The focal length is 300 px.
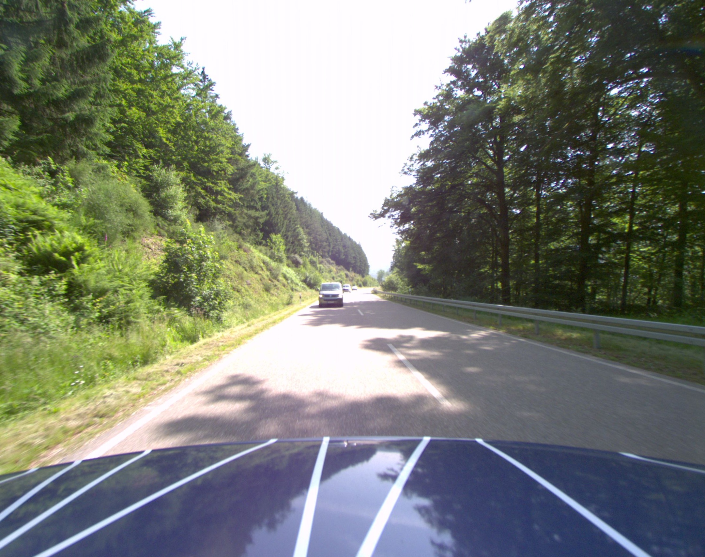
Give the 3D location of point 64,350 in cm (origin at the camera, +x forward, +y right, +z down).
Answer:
(547, -582, 144)

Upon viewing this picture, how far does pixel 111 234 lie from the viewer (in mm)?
11330

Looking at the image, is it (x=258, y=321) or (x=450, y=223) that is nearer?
(x=258, y=321)

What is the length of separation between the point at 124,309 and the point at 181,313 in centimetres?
216

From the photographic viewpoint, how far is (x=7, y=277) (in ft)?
19.8

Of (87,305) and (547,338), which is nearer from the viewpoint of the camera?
(87,305)

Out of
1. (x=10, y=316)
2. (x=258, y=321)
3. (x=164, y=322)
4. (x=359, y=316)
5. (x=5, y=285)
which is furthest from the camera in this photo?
(x=359, y=316)

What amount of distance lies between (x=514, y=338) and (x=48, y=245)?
1332 centimetres

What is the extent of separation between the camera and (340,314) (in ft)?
57.5

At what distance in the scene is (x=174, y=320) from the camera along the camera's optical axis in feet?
29.6

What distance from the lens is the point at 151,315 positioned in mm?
8925

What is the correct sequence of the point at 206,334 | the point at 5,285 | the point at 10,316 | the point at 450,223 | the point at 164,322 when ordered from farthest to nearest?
1. the point at 450,223
2. the point at 206,334
3. the point at 164,322
4. the point at 5,285
5. the point at 10,316

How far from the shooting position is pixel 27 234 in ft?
23.6

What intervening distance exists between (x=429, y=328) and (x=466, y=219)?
99.6 ft

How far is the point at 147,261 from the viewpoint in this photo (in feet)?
46.9

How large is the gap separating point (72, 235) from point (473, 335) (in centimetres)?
1324

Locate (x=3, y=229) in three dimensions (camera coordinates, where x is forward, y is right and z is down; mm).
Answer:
(6642, -8612, -1205)

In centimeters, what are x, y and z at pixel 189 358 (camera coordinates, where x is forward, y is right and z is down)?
(670, -389, 192)

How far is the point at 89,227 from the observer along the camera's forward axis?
10642 mm

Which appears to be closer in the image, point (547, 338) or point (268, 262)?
point (547, 338)

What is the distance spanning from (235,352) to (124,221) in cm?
839

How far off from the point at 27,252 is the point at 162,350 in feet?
13.7

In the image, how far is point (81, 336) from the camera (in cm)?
578
